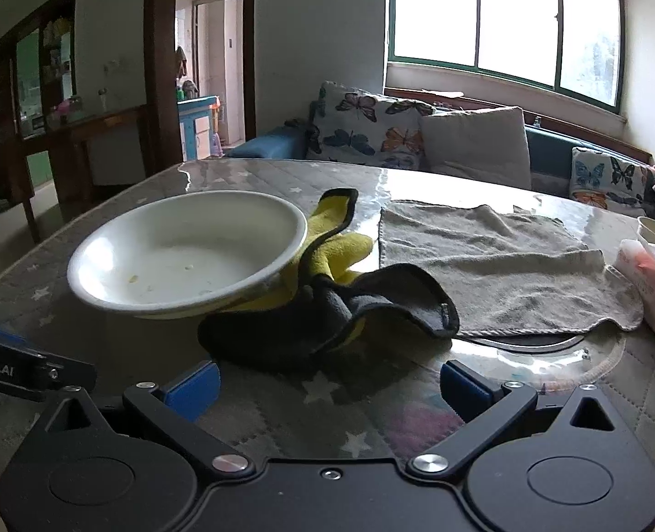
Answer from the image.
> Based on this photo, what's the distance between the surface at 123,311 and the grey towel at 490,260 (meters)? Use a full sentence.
Between the surface at 123,311 and the grey towel at 490,260, the distance is 0.331 meters.
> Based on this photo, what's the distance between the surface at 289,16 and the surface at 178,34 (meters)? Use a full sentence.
Between the surface at 289,16 and the surface at 178,34, the distance is 2.148 meters.
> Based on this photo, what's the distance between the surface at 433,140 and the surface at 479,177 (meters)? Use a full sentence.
Between the surface at 433,140 and the surface at 479,177, the distance is 0.298 meters.
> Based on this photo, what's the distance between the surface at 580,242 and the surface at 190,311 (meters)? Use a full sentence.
Between the surface at 580,242 and the surface at 190,311, the distance is 0.473 meters.
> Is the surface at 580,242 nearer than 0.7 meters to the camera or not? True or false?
true
